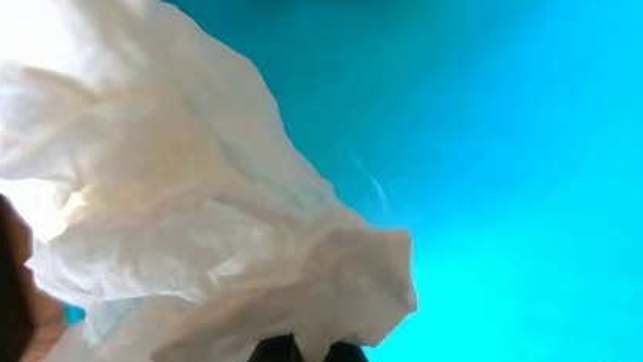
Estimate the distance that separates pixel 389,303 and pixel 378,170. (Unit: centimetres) 9.8 centimetres.
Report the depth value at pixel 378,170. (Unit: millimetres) 181 millimetres.
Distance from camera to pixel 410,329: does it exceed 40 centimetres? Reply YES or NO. NO.
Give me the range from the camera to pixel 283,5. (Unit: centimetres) 15.8 centimetres.
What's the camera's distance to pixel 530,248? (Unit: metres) 0.188 metres.
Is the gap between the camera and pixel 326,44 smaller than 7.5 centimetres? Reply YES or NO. NO.
